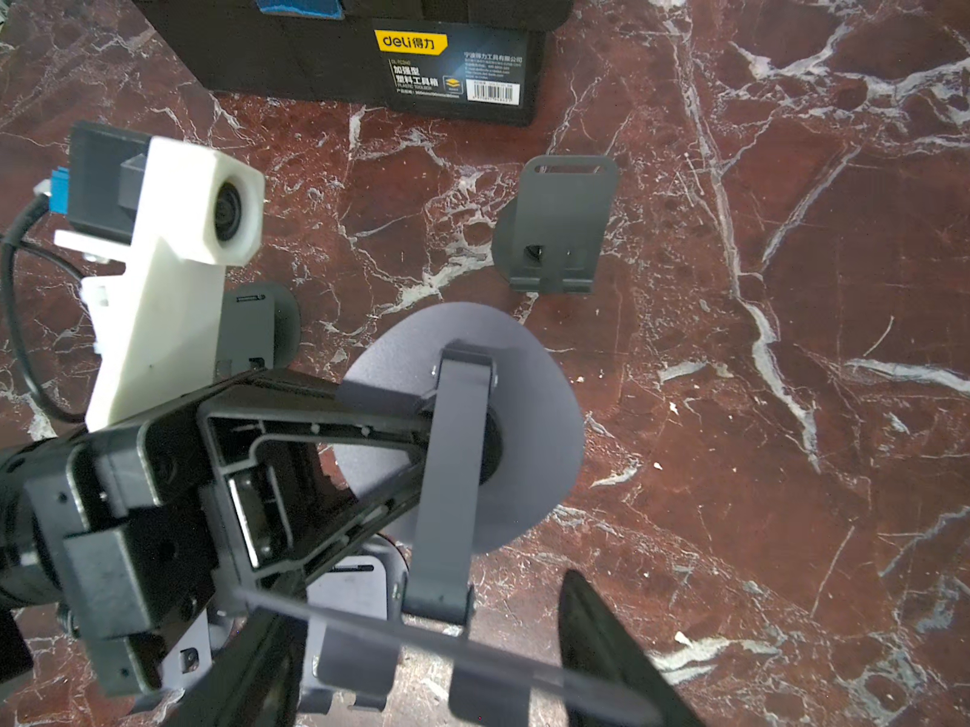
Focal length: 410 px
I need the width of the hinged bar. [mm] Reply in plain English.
15 millimeters
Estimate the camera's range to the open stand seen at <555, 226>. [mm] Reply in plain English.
270 millimeters.
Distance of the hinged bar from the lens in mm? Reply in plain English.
Around 114 millimeters.
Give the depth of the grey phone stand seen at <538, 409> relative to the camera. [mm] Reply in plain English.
I'd estimate 137 millimeters.
